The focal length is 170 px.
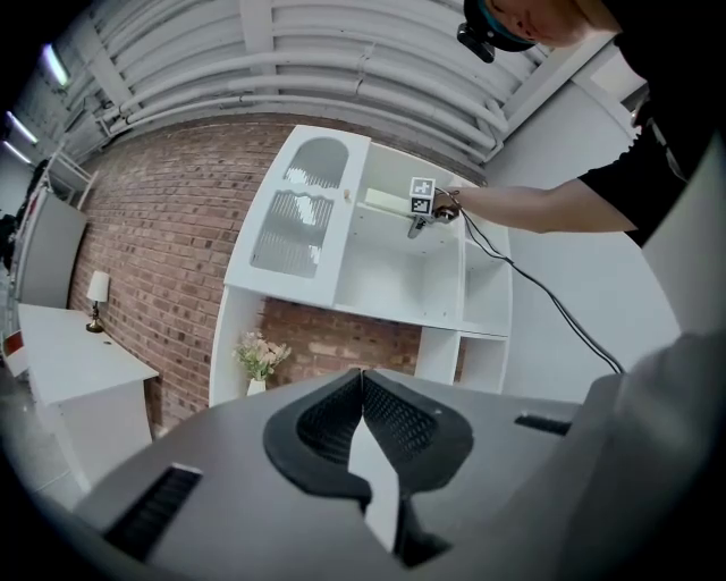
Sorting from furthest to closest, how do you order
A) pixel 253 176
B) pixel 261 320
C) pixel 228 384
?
pixel 253 176 → pixel 261 320 → pixel 228 384

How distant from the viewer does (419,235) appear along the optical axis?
585 mm

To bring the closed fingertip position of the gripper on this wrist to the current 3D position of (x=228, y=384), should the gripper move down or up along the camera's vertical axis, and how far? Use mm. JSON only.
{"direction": "down", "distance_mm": 239}

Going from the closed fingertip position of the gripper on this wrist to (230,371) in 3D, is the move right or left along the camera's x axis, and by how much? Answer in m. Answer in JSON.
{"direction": "left", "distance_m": 0.416}

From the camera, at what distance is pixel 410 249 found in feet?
2.303

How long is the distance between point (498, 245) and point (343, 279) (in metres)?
0.712

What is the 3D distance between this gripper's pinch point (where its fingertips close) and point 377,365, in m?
0.670

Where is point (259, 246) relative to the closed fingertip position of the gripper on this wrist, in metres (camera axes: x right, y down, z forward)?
(-0.283, -0.165, 0.296)

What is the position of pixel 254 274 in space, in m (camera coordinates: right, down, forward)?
(-0.272, -0.038, 0.388)

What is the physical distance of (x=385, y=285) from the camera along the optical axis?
2.278 ft

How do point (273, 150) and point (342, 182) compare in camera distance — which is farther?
point (273, 150)

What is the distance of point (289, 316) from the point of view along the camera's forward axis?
0.677 metres

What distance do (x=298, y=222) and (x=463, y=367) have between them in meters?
0.896

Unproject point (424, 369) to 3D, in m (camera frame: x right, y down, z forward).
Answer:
(0.239, 0.311, 0.603)

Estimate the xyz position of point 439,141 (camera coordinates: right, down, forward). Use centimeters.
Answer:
(61.0, -118.0, 104.3)

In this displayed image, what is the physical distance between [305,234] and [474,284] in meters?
0.785

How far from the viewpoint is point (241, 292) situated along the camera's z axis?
449 mm

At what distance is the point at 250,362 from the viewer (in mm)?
459

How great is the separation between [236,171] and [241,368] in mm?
1006

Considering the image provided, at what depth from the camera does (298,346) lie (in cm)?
66.7

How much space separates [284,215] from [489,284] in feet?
2.776

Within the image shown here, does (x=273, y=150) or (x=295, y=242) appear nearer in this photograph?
(x=295, y=242)

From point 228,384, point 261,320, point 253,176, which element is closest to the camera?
point 228,384

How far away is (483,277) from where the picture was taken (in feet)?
2.332

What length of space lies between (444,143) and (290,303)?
160.4 centimetres

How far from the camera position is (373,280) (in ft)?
2.256

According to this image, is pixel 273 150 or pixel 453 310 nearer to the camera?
pixel 453 310
